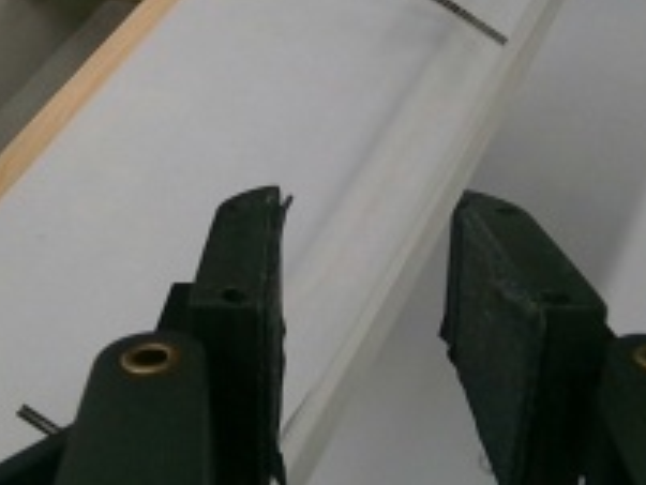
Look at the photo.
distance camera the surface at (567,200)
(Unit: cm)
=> 32.6 centimetres
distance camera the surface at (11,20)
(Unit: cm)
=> 184.1 centimetres
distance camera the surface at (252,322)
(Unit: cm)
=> 7.6 centimetres
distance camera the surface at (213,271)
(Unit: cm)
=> 8.2 centimetres
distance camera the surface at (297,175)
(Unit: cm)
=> 38.4 centimetres
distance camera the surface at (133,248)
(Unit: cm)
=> 38.7 centimetres
